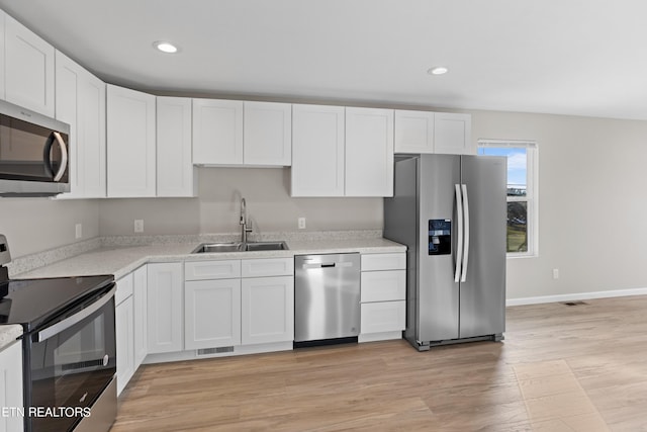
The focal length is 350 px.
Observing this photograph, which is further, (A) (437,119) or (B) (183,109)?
(A) (437,119)

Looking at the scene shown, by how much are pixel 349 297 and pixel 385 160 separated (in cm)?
142

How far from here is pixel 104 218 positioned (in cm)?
330

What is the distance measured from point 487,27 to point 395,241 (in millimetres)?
2018

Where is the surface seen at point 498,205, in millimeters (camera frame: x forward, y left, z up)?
(3271, -1653, 95)

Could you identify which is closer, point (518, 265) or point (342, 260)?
point (342, 260)

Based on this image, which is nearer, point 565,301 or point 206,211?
point 206,211

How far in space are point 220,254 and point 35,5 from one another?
1.92 meters

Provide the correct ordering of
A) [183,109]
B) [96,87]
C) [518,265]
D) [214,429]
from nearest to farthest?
1. [214,429]
2. [96,87]
3. [183,109]
4. [518,265]

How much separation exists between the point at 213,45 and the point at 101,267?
5.48 feet

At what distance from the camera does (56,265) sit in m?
2.37

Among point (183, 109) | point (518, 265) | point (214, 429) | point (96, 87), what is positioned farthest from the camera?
point (518, 265)

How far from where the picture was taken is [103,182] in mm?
2697

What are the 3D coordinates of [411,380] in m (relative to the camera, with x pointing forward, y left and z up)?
(2.61, -0.66, -1.24)

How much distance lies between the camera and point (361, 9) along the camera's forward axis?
193 centimetres

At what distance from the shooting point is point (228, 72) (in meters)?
2.90

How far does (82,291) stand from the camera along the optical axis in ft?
5.49

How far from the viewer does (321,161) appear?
340 cm

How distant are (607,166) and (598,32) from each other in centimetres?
317

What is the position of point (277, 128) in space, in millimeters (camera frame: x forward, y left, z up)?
(3291, 436, 824)

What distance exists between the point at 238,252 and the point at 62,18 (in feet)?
6.30

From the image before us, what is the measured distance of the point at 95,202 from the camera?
3.24m

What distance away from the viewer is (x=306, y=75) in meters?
2.97
